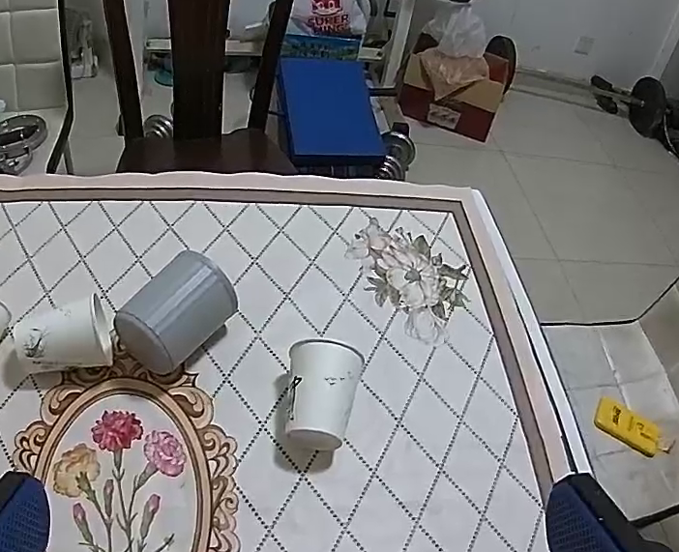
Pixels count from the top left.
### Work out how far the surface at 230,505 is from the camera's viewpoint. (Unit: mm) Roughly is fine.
513

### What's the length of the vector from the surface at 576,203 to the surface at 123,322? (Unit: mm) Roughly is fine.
2084

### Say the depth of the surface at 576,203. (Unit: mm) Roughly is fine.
2244

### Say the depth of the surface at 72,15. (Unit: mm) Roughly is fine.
2130

